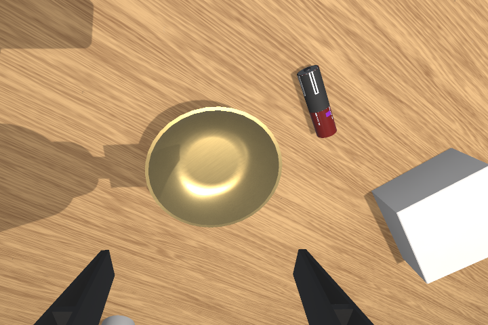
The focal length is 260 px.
tcp to the box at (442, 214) along the approach axis, how far
Depth-wise, along the approach, the box lies in front of the fingers by 5 inches.
What's the distance between the gripper's fingertips and the battery?
The separation between the fingertips and the battery measures 7 inches.
How far must the arm move sideways so the gripper is aligned with the box?
The side-to-side move that centers the gripper on the box is 10 inches to the right.
How far forward must the end effector still travel before its fingertips come level with the bowl at (213, 166)?
Depth-wise, along the approach, the bowl at (213, 166) lies in front of the fingers by 6 inches.
What's the spacing between the jaw tips and pixel (456, 261)?
Pixel (456, 261) is located 14 inches from the end effector's fingertips.
fingertips to pixel (354, 133), forward component along the gripper's axis only?
The gripper's remaining advance to be level with pixel (354, 133) is 6 inches.
do i go right to grab pixel (354, 133)? Write 1 for yes and 0 for no.
1
Does the hand's line of travel pass the bowl at (213, 166) at a distance of 0.9 inches or less? Write 1 for yes and 0 for no.
0
